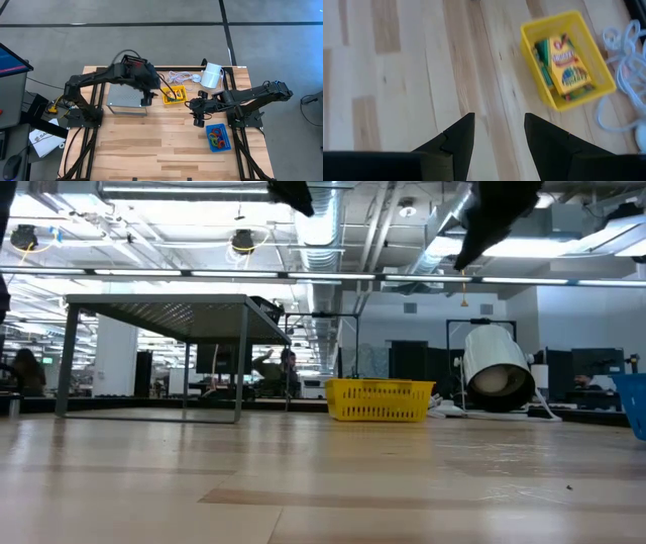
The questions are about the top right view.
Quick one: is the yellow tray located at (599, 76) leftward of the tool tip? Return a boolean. false
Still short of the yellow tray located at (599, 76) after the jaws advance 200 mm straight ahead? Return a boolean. false
